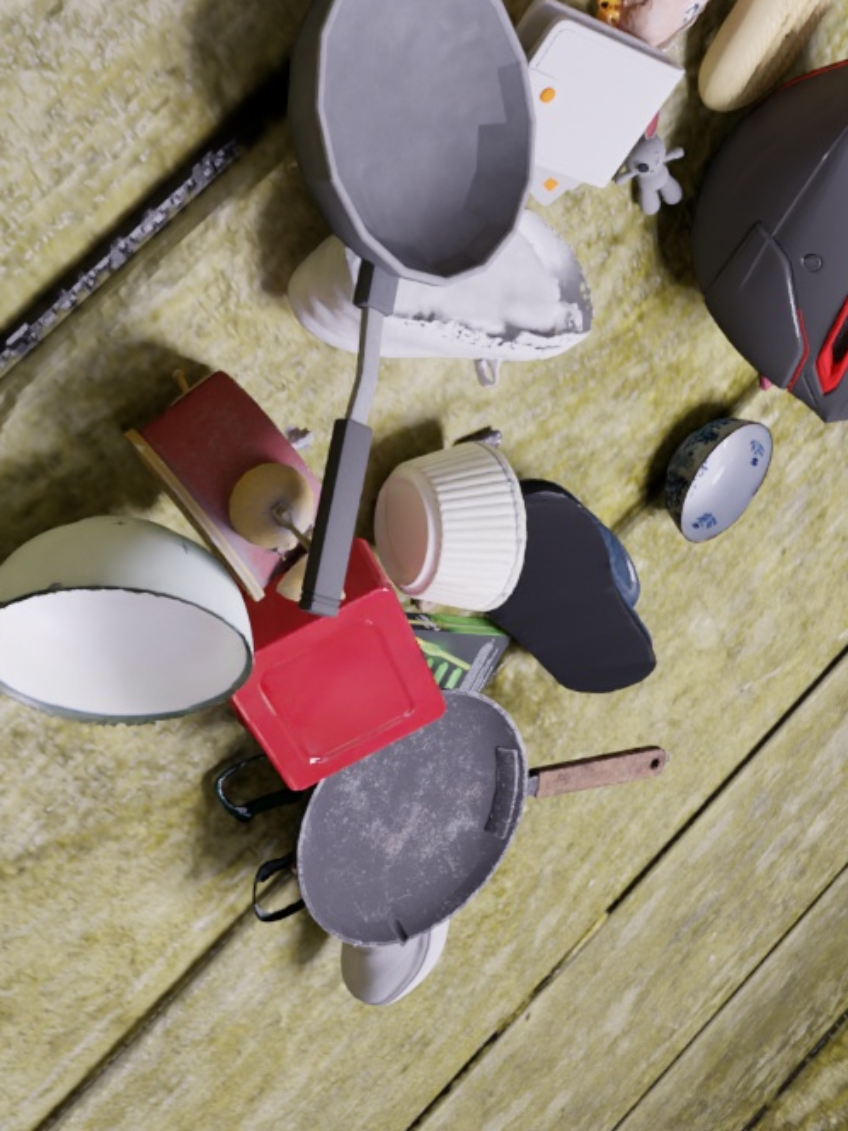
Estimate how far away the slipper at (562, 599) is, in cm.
120.6
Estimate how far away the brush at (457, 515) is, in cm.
112.8
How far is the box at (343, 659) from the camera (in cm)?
102.0
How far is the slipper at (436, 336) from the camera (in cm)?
95.2
